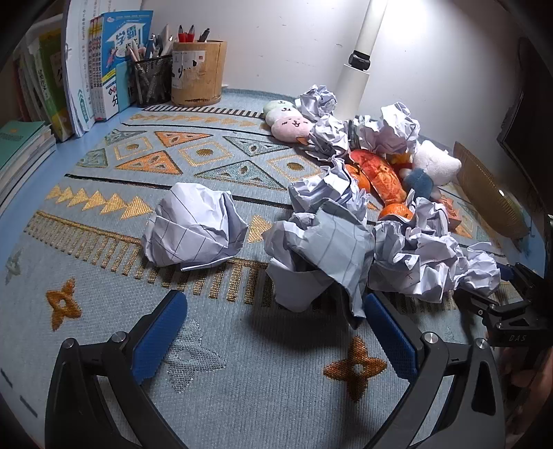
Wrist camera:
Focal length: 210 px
<question>How far away from the viewer does the paper ball at (x=311, y=256) sit?</question>
<answer>0.105 m.</answer>
<question>Which is nearer to us in this shot, the tabletop at (x=104, y=214) or point (x=452, y=175)?</question>
<answer>The tabletop at (x=104, y=214).</answer>
<question>What's the camera's distance to point (x=372, y=287)?</question>
<answer>0.147 m.</answer>
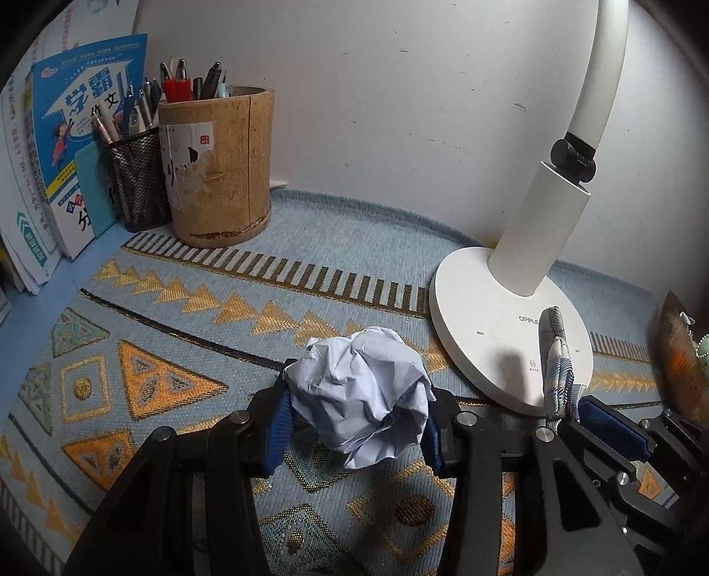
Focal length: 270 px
<question>How far away from the viewer does the patterned blue-and-gold woven mat at (x=185, y=355) sit?</question>
<answer>0.167 m.</answer>
<question>Which is nearer to us in this shot, point (x=481, y=243) or the crumpled white paper ball at (x=360, y=414)?</question>
<answer>The crumpled white paper ball at (x=360, y=414).</answer>
<question>What's the camera's distance to point (x=401, y=332)?</question>
<answer>0.201 m.</answer>
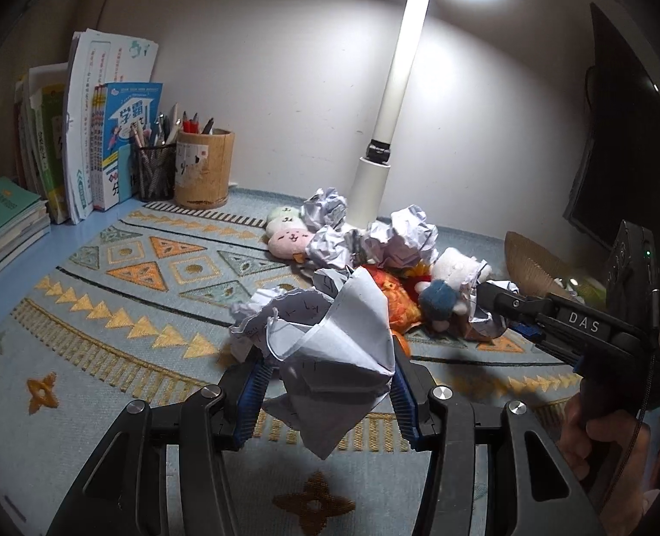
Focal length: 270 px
<question>How far away from the viewer does the crumpled paper ball at (x=328, y=351) sit?</question>
<answer>0.090 m.</answer>
<question>Which is nearer to us in this shot, point (x=489, y=92) or point (x=414, y=255)?</question>
<answer>Point (x=414, y=255).</answer>
<question>What's the camera's distance to point (x=273, y=457)?</question>
<answer>0.133 m.</answer>
